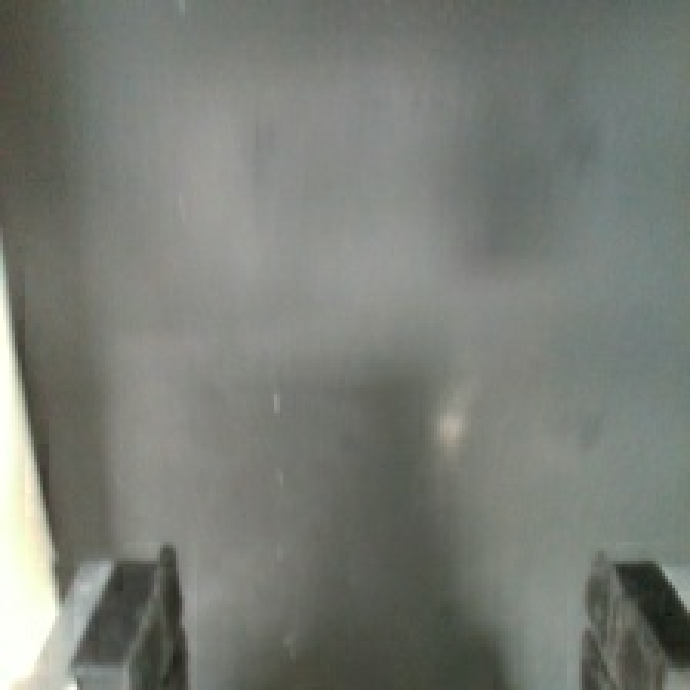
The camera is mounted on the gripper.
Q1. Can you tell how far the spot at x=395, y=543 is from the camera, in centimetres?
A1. 12.1 cm.

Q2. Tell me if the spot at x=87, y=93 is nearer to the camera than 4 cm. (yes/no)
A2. No.

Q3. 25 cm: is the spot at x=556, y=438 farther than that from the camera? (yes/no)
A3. No.

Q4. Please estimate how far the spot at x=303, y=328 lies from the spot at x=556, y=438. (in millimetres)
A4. 63 mm.

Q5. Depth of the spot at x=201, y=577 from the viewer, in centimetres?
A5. 11.8 cm.

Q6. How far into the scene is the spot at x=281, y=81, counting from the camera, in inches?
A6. 3.6 in.

